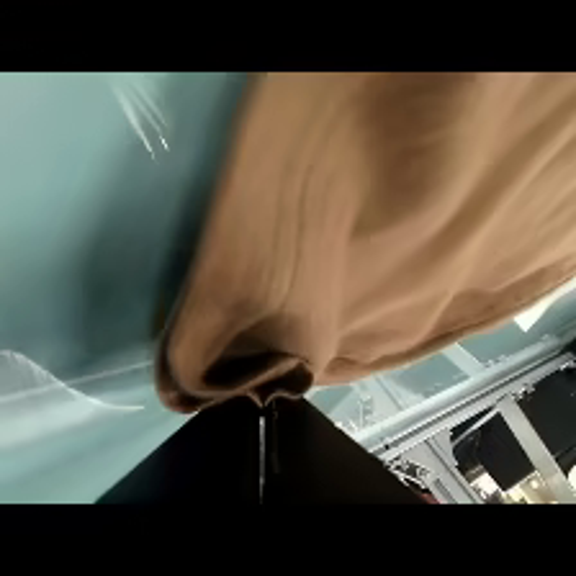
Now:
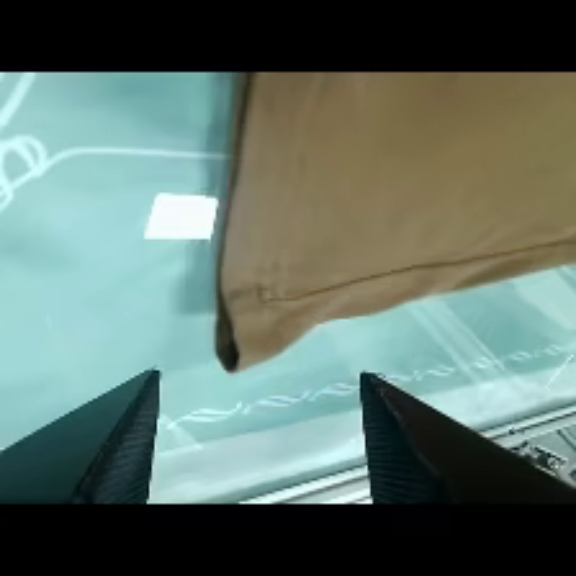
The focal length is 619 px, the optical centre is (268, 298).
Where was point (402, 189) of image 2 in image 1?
[377, 335]
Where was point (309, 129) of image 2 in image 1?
[302, 316]
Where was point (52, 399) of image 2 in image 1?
out of view
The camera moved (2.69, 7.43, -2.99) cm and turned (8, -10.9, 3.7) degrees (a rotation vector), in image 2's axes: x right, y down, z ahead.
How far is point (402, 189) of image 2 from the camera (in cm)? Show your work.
Same point in image 1: (377, 335)
Lens distortion: small
Corrected for the turn = (377, 335) rotated by (-8, 10.9, -3.7) degrees = (513, 416)
Parallax in y = 416 − 189 = 227 px
Pixels from centre = 416 − 298 = 118 px
Depth = (focal length × move down − pixels from centre × move ahead) ÷ parallax = (619 × 7.43 − 118 × (-2.99)) ÷ 227 = (4599.17 − (-352.82)) ÷ 227 = 4951.99 ÷ 227 = 21.8 cm
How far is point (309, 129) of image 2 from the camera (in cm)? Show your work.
Same point in image 1: (302, 316)
Lens distortion: small
Corrected for the turn = (302, 316) rotated by (-8, 10.9, -3.7) degrees = (428, 399)
Parallax in y = 399 − 129 = 270 px
Pixels from centre = 399 − 298 = 101 px
Depth = (focal length × move down − pixels from centre × move ahead) ÷ parallax = (619 × 7.43 − 101 × (-2.99)) ÷ 270 = (4599.17 − (-301.99)) ÷ 270 = 4901.16 ÷ 270 = 18.2 cm
